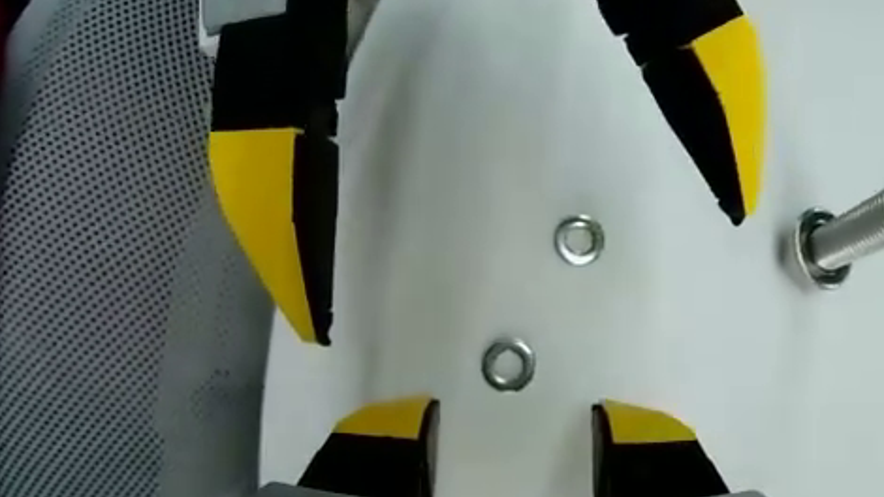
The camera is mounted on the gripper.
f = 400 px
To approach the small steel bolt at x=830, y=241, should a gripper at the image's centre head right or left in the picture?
right
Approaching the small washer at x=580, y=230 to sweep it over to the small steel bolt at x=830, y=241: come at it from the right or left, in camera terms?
left
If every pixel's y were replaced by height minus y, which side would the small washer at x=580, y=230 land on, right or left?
right
